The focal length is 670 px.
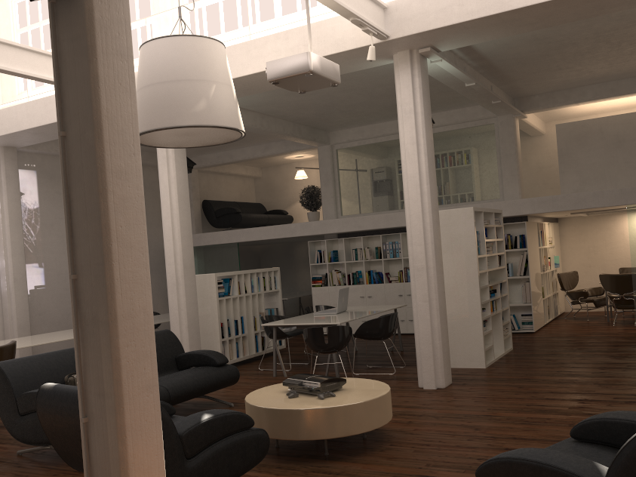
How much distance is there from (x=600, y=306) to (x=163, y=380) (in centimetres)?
1200

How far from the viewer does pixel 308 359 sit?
1292 centimetres

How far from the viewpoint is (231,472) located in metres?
5.62

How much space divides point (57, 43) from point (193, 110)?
317cm

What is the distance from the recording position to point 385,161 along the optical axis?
1723cm

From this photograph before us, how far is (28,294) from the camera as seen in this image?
49.6 feet

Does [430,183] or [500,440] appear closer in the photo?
[500,440]

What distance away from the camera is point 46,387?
5791 millimetres

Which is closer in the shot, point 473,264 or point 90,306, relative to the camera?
point 90,306

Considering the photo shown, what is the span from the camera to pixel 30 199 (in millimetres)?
15408

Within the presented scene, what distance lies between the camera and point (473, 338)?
11.3m

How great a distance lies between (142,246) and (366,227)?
12.0 meters

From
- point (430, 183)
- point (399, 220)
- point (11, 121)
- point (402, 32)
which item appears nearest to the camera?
point (402, 32)

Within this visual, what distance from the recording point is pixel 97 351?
432cm

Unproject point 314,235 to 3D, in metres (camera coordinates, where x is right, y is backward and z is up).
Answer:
(-0.08, -17.09, 0.08)

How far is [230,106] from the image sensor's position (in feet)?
26.0

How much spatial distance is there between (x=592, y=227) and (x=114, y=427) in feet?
54.9

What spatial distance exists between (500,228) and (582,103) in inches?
161

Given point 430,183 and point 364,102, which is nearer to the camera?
point 430,183

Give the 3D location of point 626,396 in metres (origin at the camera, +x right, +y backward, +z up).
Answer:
(3.92, -8.52, -2.01)

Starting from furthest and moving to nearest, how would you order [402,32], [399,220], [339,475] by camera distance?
1. [399,220]
2. [402,32]
3. [339,475]

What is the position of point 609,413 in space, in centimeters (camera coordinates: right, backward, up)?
(206, -475, -124)

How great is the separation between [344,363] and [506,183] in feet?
19.8
